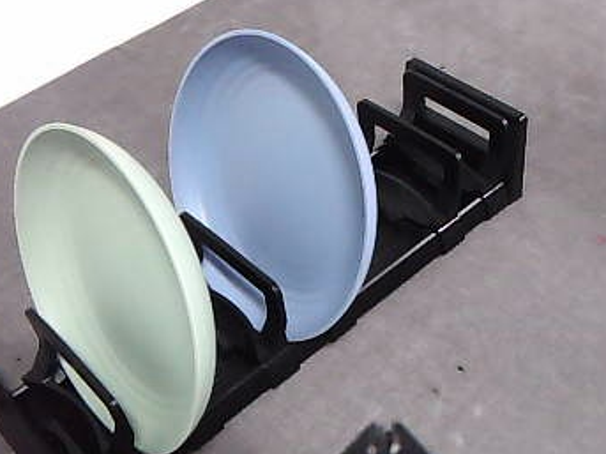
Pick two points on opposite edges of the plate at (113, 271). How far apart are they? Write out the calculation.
Real size ≈ 18.6 cm
Opposite edges: (39, 128), (190, 429)
Size in the image = √((190 - 39)² + (429 - 128)²) = 337 px
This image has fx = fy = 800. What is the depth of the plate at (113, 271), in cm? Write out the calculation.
Distance from the camera = focal length · real size / size in the image = 800 · 18.6 / 337 = 44.2 cm
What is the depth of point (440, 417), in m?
0.51
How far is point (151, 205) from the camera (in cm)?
38.6
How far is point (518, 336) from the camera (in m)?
0.54
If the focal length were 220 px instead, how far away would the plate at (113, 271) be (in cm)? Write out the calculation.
Distance from the camera = focal length · real size / size in the image = 220 · 18.6 / 337 = 12.1 cm
